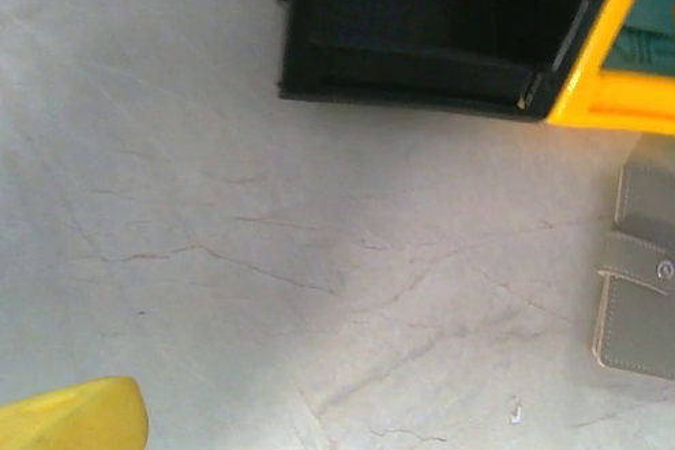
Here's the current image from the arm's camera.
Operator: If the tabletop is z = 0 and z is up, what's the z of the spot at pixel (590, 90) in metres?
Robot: Its height is 0.046m.
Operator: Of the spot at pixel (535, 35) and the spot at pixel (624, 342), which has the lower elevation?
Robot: It's the spot at pixel (624, 342).
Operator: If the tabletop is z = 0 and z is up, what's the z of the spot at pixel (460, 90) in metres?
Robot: Its height is 0.036m.
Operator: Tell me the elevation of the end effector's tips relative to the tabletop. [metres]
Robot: I'd estimate 0.144m.
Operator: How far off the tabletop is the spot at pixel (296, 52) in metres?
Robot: It's 0.045m up.
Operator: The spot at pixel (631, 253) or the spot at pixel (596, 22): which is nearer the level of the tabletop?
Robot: It's the spot at pixel (631, 253).
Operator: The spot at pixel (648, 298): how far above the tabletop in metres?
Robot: It's 0.020m up.
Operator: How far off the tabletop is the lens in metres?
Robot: The camera is at 0.236m.
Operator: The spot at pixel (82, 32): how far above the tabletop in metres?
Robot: It's 0.000m up.
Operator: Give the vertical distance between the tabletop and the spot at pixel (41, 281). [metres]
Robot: Its height is 0.000m.
